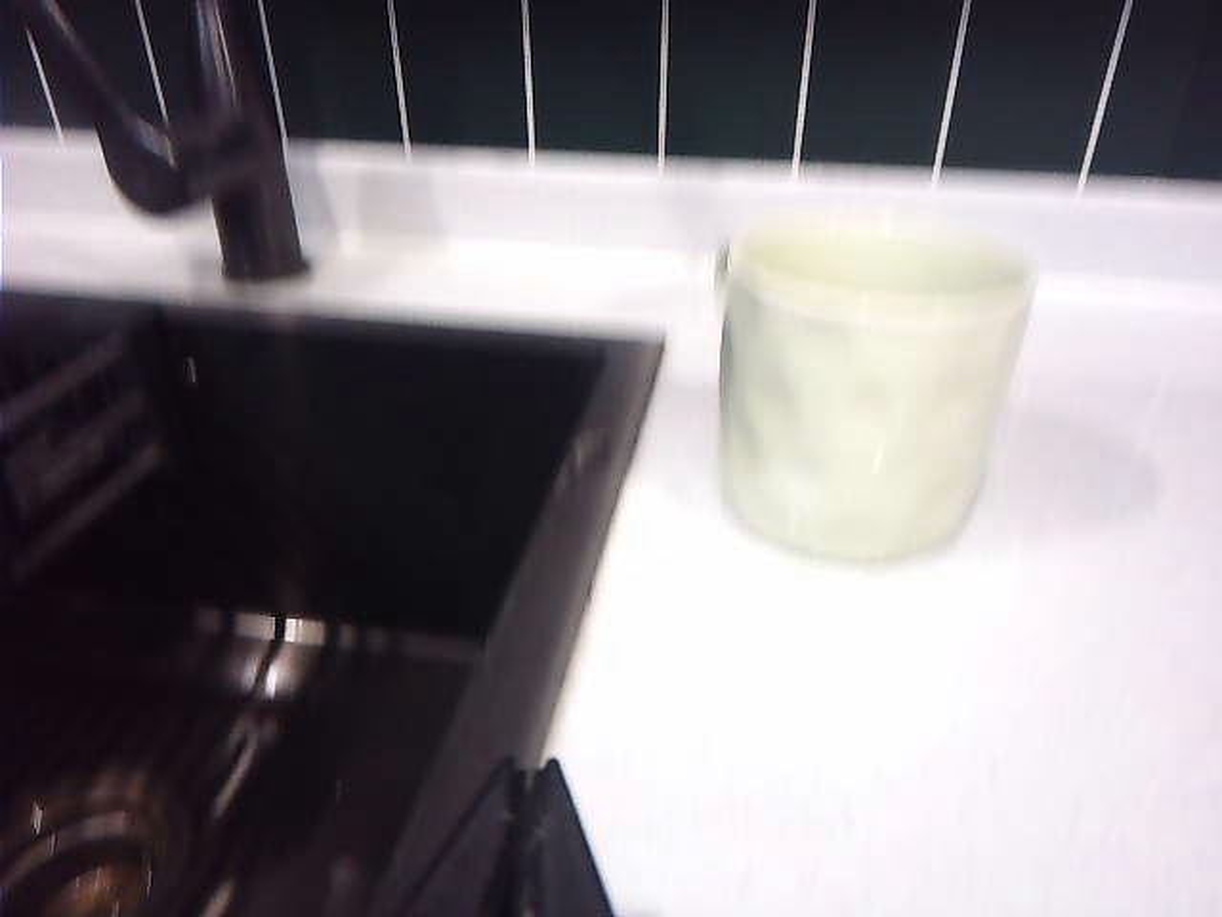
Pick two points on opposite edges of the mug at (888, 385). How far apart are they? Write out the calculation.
Actual span ≈ 8.6 cm
Edges: (720, 385), (1011, 385)
Span in the image = 1011 - 720 = 291 px
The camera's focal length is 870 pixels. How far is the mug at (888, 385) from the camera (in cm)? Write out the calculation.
Distance from the camera = focal length · actual span / span in the image = 870 · 8.6 / 291 = 25.7 cm
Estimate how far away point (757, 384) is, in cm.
26.2
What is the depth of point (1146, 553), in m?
0.286
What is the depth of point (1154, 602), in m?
0.265
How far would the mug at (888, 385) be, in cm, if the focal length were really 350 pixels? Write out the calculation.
Distance from the camera = focal length · actual span / span in the image = 350 · 8.6 / 291 = 10.3 cm
